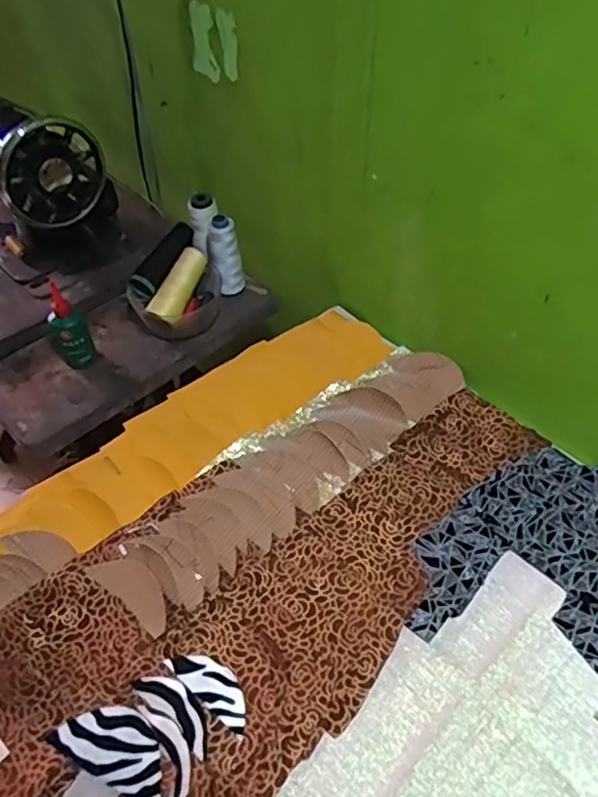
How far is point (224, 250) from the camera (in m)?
0.807
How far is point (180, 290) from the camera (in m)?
0.781
